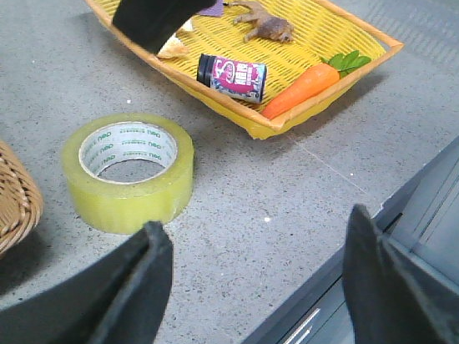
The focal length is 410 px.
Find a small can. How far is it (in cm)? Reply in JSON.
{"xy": [239, 79], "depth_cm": 47.1}
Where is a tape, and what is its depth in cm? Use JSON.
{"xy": [113, 206], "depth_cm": 33.1}
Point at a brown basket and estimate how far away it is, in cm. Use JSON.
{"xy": [21, 199], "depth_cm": 28.8}
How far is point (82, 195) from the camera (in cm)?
33.2
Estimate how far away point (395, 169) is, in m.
0.465
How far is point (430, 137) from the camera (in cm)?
52.0
